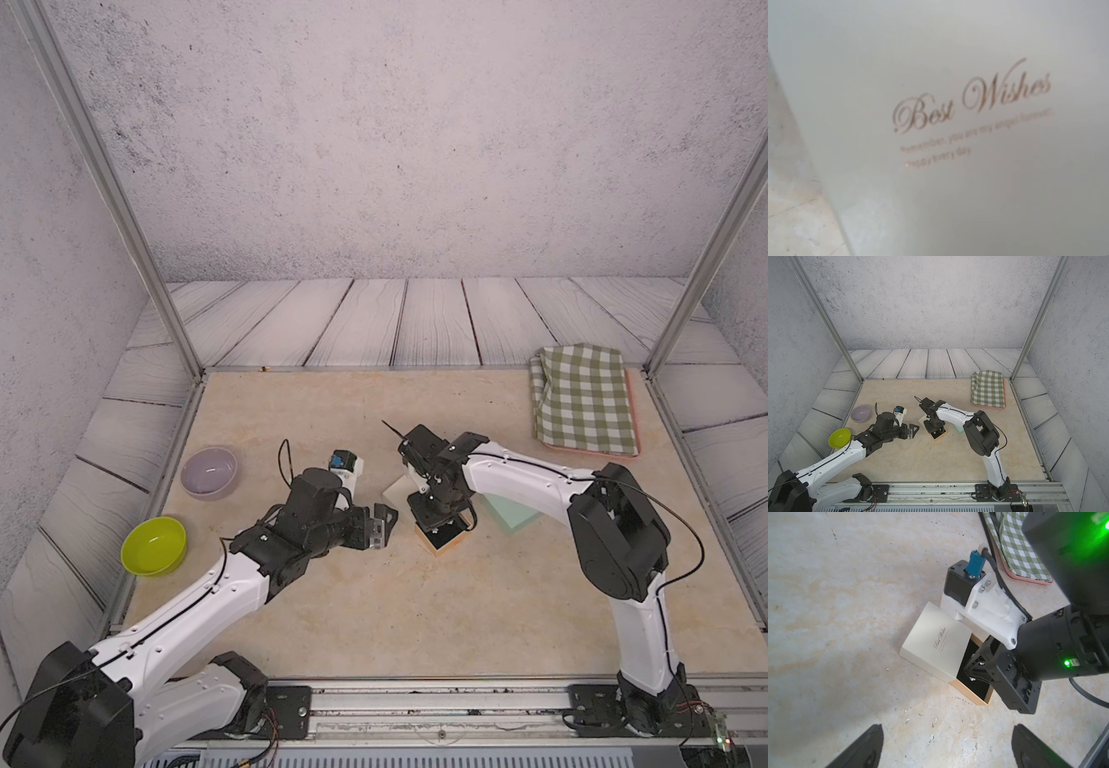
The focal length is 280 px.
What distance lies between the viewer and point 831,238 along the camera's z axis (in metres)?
0.13

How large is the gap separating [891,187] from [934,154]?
0.050 ft

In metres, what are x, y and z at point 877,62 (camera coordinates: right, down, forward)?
(-0.016, -0.016, 0.076)

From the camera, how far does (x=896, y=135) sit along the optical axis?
78 mm

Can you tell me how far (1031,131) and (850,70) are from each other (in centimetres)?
5.0

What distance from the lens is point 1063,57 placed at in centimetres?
6.9

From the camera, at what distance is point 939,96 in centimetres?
7.5

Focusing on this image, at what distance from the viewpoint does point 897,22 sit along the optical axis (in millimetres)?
74

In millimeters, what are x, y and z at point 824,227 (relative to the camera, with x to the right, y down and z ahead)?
(-52, 43, 132)

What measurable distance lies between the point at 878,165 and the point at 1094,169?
5.8 centimetres

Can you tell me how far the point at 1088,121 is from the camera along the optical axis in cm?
7.0

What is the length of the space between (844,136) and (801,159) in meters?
0.06

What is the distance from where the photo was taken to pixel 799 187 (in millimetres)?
130

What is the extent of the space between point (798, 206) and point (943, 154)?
3.53 inches

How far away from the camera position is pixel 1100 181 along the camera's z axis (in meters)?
0.07

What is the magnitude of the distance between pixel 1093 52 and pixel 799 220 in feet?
0.44

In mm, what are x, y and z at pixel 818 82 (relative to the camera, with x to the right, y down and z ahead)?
(-32, -11, 80)

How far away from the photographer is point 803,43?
0.08m
